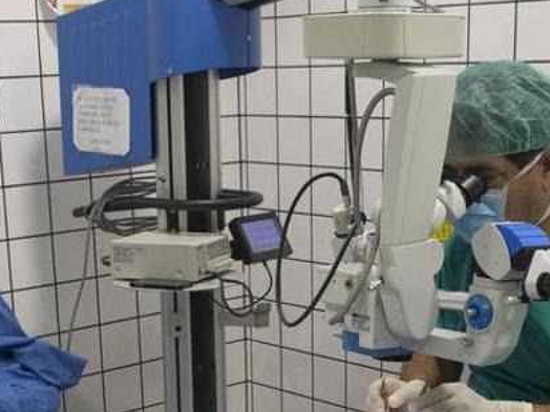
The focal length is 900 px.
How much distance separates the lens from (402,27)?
1243 millimetres

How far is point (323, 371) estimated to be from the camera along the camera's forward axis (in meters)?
3.15

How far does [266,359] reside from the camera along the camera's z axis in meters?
3.34

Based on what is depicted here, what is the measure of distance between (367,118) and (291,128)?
175 centimetres

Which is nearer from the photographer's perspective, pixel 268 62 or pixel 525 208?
pixel 525 208

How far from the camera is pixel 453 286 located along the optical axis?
186 centimetres

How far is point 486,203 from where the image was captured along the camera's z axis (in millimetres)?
1604

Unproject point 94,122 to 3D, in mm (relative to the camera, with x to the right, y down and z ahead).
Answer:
(-468, -215, 2319)

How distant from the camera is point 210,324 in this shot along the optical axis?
2.29 m

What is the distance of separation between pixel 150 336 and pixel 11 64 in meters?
1.04

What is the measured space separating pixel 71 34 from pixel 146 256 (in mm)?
719

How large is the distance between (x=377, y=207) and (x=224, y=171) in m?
1.93

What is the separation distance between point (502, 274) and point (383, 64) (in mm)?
345

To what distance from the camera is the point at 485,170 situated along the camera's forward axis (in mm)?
1636

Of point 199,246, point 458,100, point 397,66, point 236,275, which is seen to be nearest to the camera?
point 397,66

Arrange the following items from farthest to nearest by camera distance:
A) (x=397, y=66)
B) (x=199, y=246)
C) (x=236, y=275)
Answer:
(x=236, y=275) → (x=199, y=246) → (x=397, y=66)

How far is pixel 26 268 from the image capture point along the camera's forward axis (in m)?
2.78

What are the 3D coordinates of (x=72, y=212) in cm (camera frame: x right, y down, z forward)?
(-62, 2, 274)

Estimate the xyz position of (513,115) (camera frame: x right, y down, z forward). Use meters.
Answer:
(0.40, -0.15, 1.57)

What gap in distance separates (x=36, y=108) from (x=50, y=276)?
20.9 inches

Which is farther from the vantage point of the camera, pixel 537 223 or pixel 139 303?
pixel 139 303

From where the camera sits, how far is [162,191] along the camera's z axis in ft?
7.13
